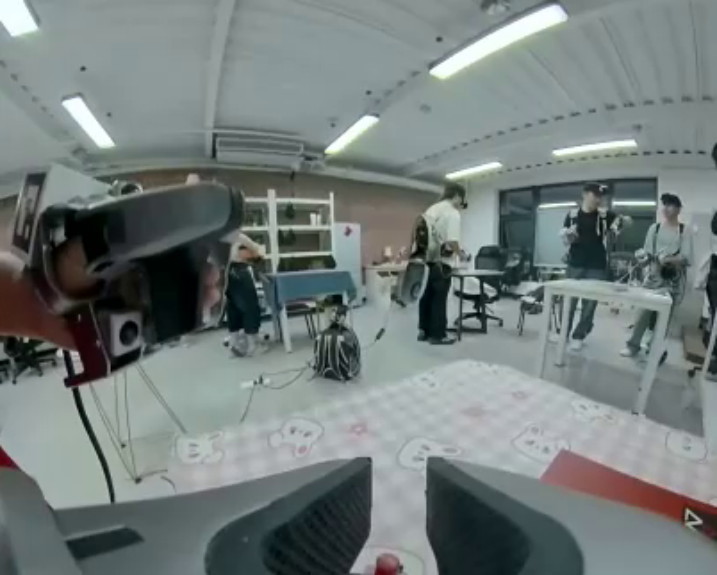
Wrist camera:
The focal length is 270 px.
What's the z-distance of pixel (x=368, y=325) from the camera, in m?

about 3.855 m

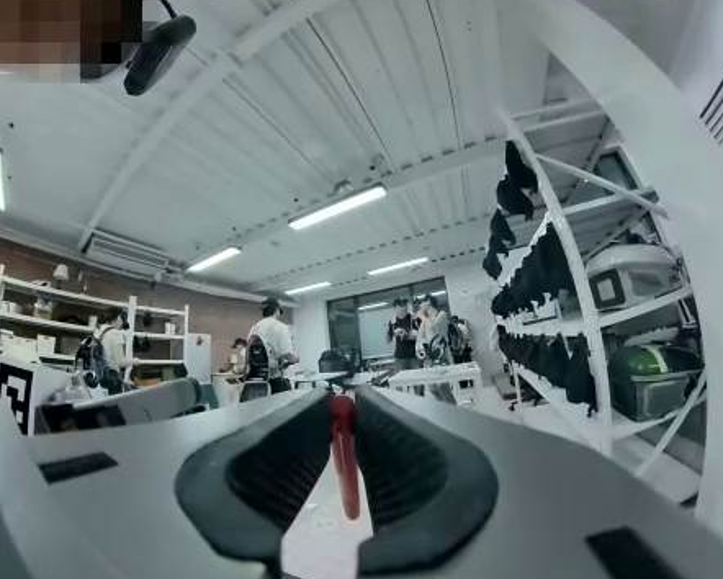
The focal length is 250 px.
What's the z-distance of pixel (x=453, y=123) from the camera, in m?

about 2.034 m

